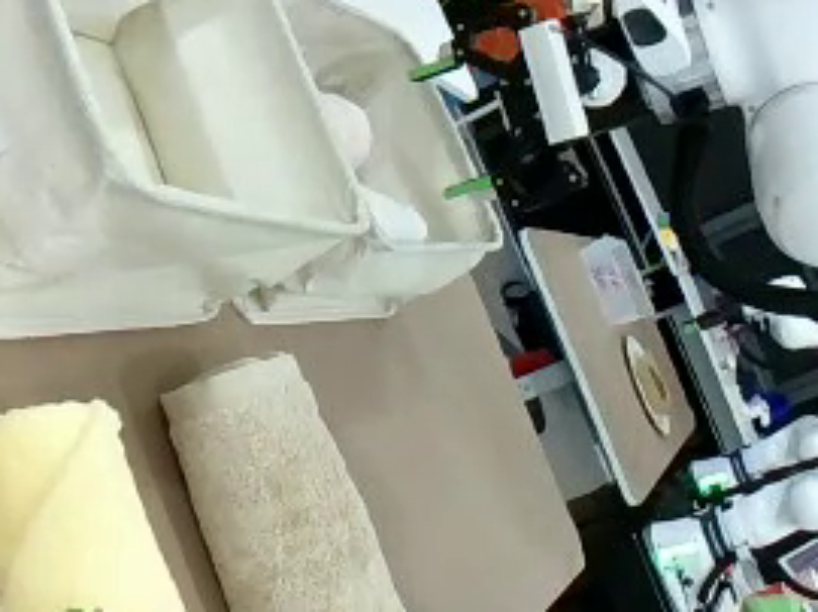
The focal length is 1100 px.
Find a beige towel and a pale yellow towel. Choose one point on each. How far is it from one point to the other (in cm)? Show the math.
Beige towel: at (295, 540), depth ≈ 56.7 cm
Pale yellow towel: at (92, 528), depth ≈ 42.3 cm
Offset in the image plane ≈ 7.4 cm
Depth offset = 56.7 - 42.3 = 14.4 cm
Straight-line distance = √(offset in the image plane² + depth offset²) = √(7.4² + 14.4²) = 16.2 cm
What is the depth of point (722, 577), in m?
2.245
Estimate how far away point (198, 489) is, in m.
0.585
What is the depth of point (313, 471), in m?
0.588
